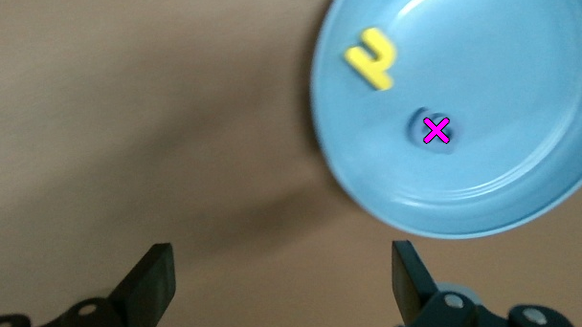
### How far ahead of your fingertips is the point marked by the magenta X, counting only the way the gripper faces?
7.0 centimetres

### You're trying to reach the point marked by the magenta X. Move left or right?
right

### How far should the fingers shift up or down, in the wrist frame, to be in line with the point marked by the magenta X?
up by 4.1 centimetres

